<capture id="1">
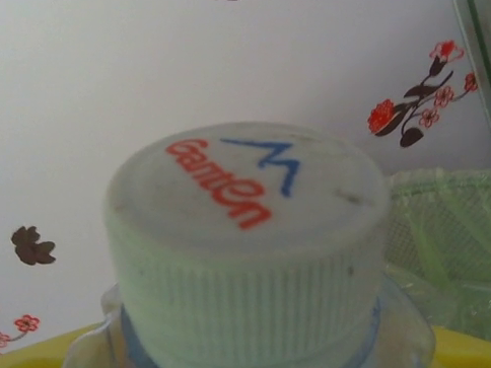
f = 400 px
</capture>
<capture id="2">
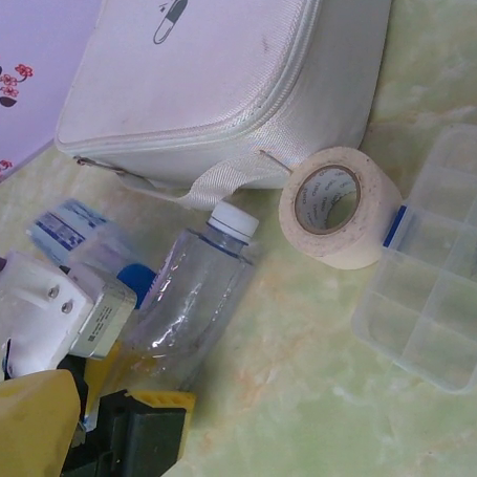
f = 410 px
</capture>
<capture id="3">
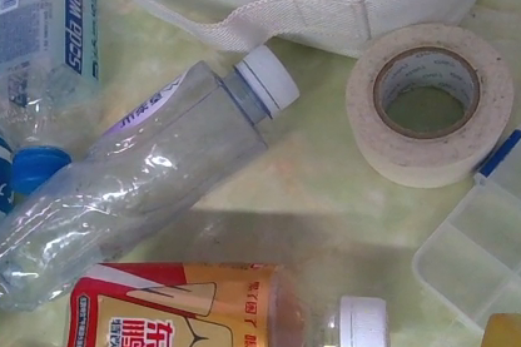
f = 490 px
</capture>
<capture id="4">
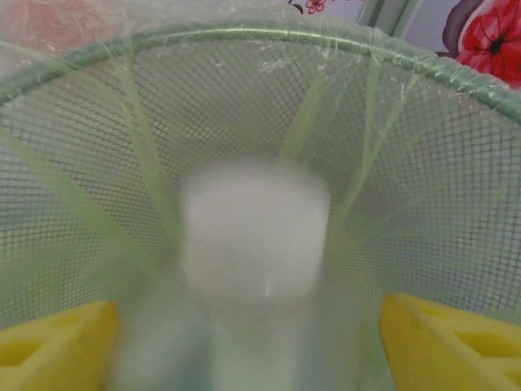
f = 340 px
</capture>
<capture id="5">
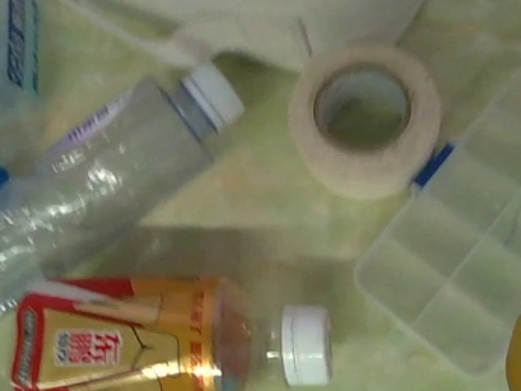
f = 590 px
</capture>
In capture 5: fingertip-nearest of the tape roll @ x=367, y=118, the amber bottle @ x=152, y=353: The amber bottle.
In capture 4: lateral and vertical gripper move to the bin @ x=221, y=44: 10 millimetres left, 64 millimetres up.
